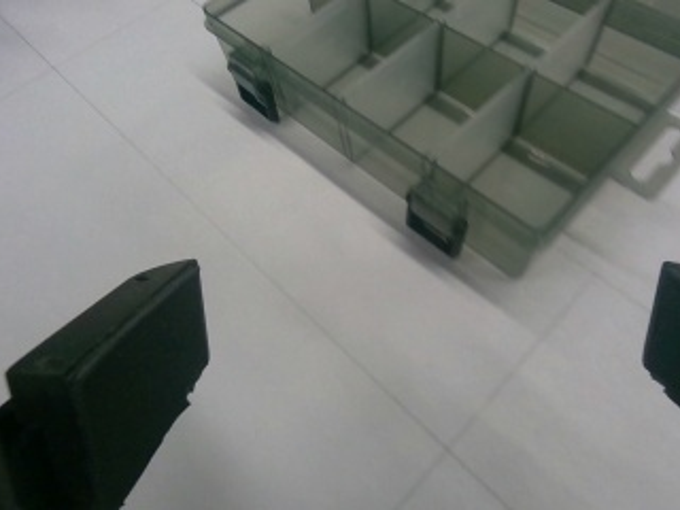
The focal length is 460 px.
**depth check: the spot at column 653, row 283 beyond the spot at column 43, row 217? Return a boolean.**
false

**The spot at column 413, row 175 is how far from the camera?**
178mm

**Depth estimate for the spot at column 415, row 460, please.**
160mm

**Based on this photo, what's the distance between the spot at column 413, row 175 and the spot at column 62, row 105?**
214mm

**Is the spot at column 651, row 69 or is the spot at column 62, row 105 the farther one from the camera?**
the spot at column 62, row 105

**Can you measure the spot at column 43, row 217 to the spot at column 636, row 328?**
270mm

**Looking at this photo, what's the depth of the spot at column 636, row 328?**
169mm

